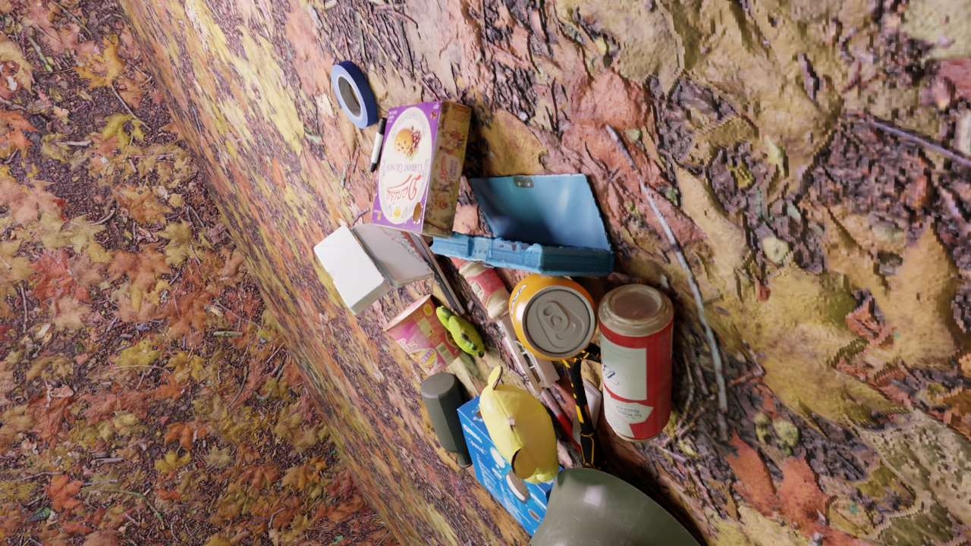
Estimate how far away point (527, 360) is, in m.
0.883
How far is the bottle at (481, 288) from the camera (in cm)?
90.1
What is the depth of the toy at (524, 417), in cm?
92.7
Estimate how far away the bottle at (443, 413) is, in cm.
130.4
